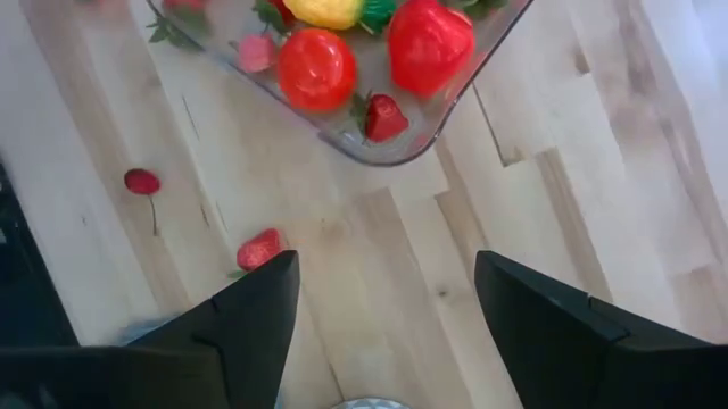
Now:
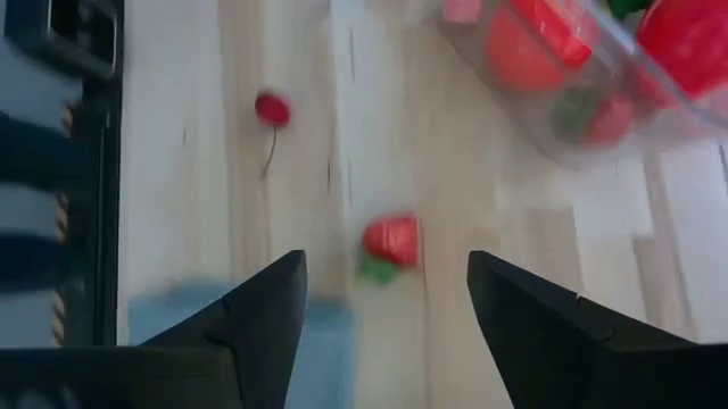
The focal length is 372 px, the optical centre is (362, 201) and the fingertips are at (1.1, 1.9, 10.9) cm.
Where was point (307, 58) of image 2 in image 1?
[155, 130]
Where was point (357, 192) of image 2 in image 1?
[229, 222]
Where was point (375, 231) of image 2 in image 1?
[242, 253]
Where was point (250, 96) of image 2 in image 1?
[121, 175]
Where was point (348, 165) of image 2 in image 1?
[216, 204]
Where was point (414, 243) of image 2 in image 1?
[274, 251]
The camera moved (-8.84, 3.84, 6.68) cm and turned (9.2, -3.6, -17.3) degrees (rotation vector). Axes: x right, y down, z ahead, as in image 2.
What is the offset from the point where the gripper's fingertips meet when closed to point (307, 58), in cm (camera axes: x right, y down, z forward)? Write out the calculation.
Match in image 1: (155, 130)
Lens distortion: small
Without the rotation = (155, 130) rotated by (-9.2, 3.6, 17.3) degrees = (209, 140)
Shift in x = 209 - 307 = -98 px
Pixels from centre = 209 - 362 = -153 px
Depth = (focal length · move right - pixels from centre · move ahead) / shift = (372 · (-8.84) - (-153) · 6.68) / (-98) = (-3288.48 - (-1022.04)) / (-98) = -2266.44 / (-98) = 23.1 cm
Right of the camera = (x - centre x) · depth / focal length = (307 - 362) · 23.1 / 372 = -3.4 cm
Down from the camera = (y - centre y) · depth / focal length = (58 - 201) · 23.1 / 372 = -8.9 cm
From the fingertips = (right, down, depth) - fingertips = (-3.4, -8.9, 23.1) - (1.1, 1.9, 10.9) = (-4.5, -10.8, 12.2) cm
Between the fingers? no
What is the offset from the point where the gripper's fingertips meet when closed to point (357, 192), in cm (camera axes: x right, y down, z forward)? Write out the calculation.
Match in image 1: (229, 222)
Lens distortion: small
Without the rotation = (229, 222) rotated by (-9.2, 3.6, 17.3) degrees = (244, 244)
Shift in x = 244 - 357 = -113 px
Pixels from centre = 244 - 362 = -118 px
Depth = (focal length · move right - pixels from centre · move ahead) / shift = (372 · (-8.84) - (-118) · 6.68) / (-113) = (-3288.48 - (-788.24)) / (-113) = -2500.24 / (-113) = 22.1 cm
Right of the camera = (x - centre x) · depth / focal length = (357 - 362) · 22.1 / 372 = -0.3 cm
Down from the camera = (y - centre y) · depth / focal length = (192 - 201) · 22.1 / 372 = -0.5 cm
From the fingertips = (right, down, depth) - fingertips = (-0.3, -0.5, 22.1) - (1.1, 1.9, 10.9) = (-1.4, -2.4, 11.2) cm
Between the fingers? no
